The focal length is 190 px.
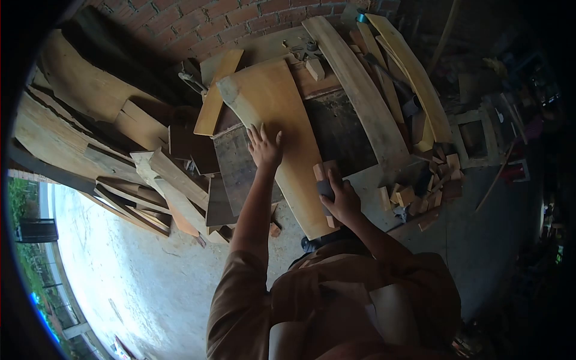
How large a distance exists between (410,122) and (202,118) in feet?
2.430

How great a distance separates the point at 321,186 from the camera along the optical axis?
49.6 centimetres

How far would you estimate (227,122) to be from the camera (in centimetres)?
57.4

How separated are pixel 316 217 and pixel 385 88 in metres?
0.477

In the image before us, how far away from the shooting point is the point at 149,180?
89.8cm

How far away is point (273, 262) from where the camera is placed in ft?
4.208

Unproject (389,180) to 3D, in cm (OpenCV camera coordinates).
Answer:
(75.1, -0.4, 125.5)

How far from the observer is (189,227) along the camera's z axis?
1213 millimetres

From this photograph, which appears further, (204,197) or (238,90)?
(204,197)

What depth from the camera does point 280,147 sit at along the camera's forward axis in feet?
1.622

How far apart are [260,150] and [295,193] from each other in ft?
0.514

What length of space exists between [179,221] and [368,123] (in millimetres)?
1346

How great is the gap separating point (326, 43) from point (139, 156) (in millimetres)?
1025

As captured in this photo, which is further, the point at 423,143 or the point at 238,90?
the point at 238,90

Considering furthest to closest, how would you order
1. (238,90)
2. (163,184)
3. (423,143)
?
(163,184), (238,90), (423,143)

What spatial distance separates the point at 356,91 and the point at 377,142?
175 mm

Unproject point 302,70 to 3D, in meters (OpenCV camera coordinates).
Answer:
(0.045, -0.389, 0.570)

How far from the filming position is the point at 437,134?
1.377 ft

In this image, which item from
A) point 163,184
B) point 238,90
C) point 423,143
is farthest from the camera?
point 163,184

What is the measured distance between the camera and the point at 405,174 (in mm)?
1213

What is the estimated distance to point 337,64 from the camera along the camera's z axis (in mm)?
514

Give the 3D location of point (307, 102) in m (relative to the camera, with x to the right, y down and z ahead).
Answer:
(0.059, -0.257, 0.569)
